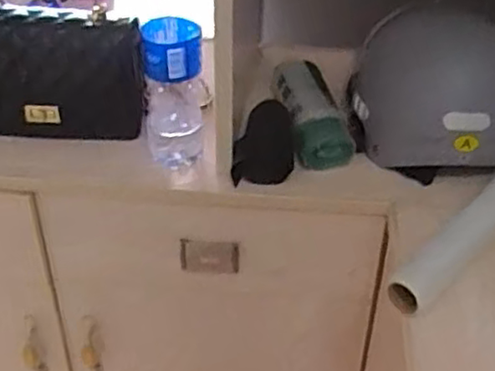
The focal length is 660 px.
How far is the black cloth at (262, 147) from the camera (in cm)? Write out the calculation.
Edge pixels: (266, 99), (265, 185)
Real size ~ 10.2 cm
Size in pixels = sqrt((266 - 265)**2 + (185 - 99)**2) = 86 px
Depth = focal length * real size / size in pixels = 660 * 10.2 / 86 = 78.3 cm
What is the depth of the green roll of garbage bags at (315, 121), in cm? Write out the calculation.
Edge pixels: (295, 60), (331, 168)
Real size ~ 14.4 cm
Size in pixels = sqrt((331 - 295)**2 + (168 - 60)**2) = 114 px
Depth = focal length * real size / size in pixels = 660 * 14.4 / 114 = 83.4 cm
